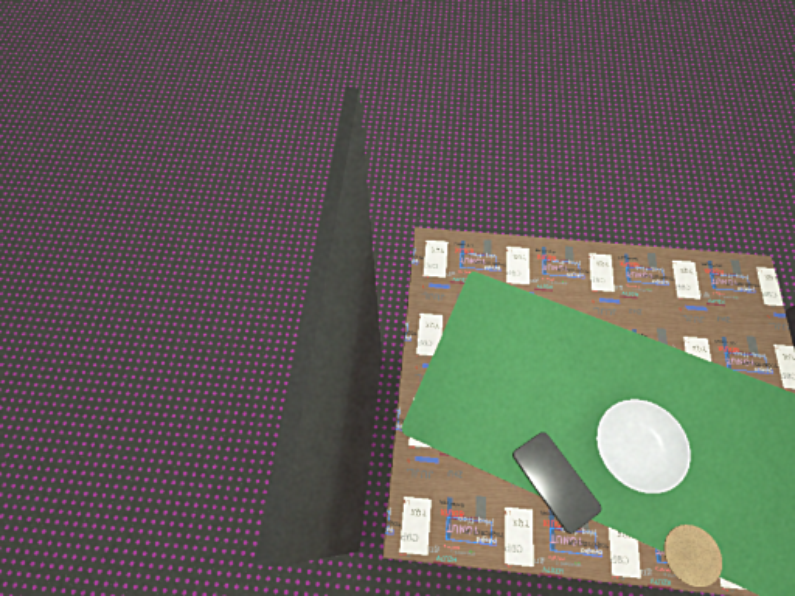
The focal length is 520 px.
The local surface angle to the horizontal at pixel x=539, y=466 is 0 degrees.
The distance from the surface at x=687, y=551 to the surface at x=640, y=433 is 19 cm.
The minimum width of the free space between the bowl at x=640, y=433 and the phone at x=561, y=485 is 5 cm.
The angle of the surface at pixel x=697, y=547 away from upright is 90 degrees.
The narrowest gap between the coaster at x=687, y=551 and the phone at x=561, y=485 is 11 cm.
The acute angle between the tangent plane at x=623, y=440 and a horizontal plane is 0 degrees.
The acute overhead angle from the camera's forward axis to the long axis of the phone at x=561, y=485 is 32 degrees.
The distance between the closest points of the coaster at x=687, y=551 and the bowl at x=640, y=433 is 6 cm.
